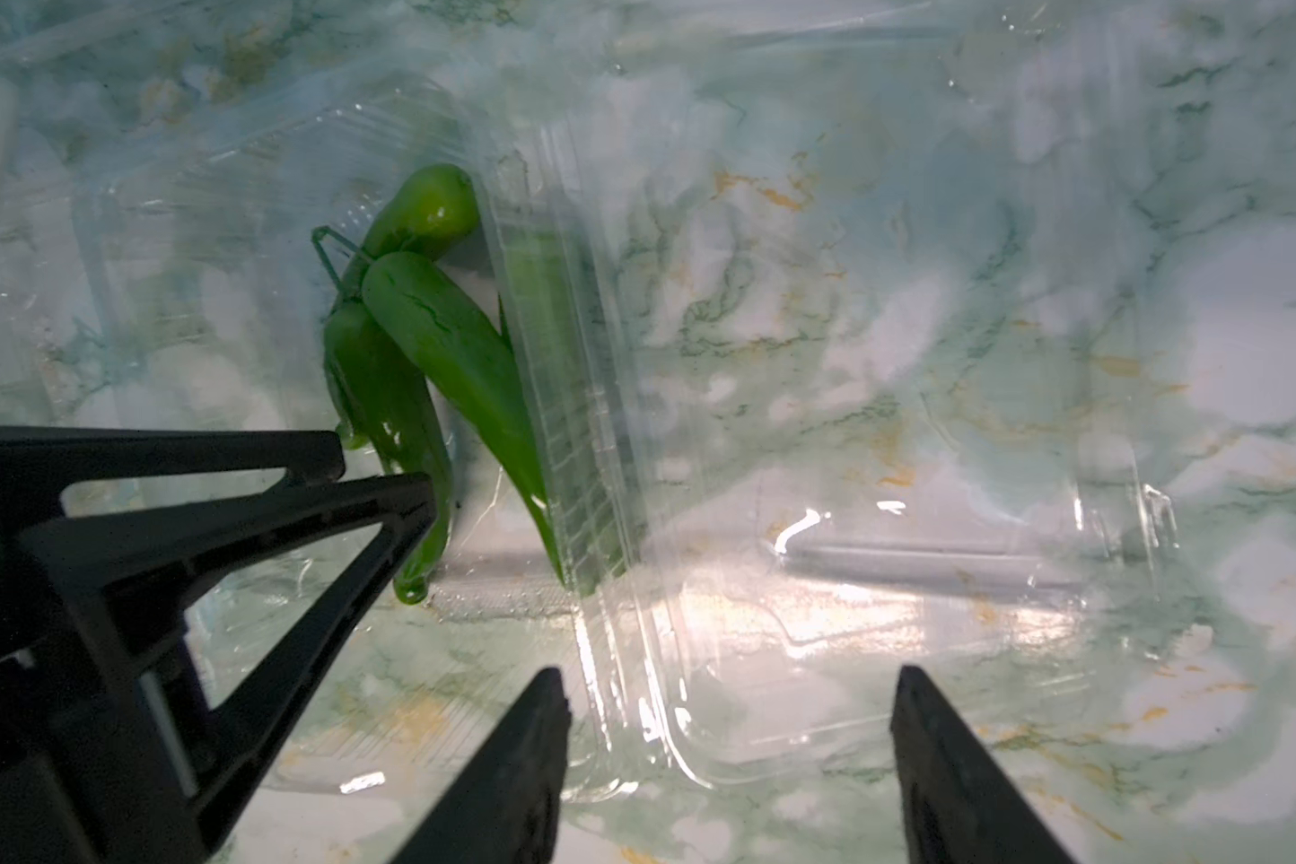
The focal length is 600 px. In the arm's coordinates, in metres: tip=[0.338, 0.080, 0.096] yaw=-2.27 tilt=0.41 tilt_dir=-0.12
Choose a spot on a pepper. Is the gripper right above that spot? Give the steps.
Pepper: at (377, 387)
Spot straight below the gripper: (777, 509)
Error right in the image ~ -0.115 m
Error up in the image ~ 0.033 m
Image right, in the arm's axes = (cos(yaw), sin(yaw)) = (cos(-2.27), sin(-2.27)) = (-0.644, -0.765)
Image up, in the arm's axes = (-sin(yaw), cos(yaw)) = (0.765, -0.644)
Move = error right * image right + error up * image up = -0.115 * (-0.644, -0.765) + 0.033 * (0.765, -0.644) = (0.099, 0.067) m
Goal = tip + move = (0.338, 0.080) + (0.099, 0.067) = (0.437, 0.147) m
Distance to move = sqrt(0.099**2 + 0.067**2) = 0.120 m
Lined up (within 0.02 m)? 0.120 >= 0.02, so no
